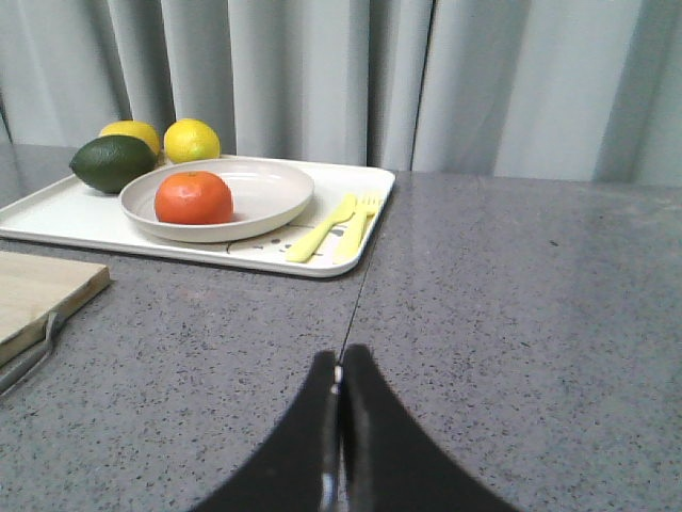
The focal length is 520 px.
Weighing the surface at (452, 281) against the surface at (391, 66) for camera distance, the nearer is the surface at (452, 281).
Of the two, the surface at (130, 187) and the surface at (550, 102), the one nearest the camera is the surface at (130, 187).
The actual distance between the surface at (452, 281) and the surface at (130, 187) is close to 13.8 inches.
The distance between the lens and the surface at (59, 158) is 29.4 inches.
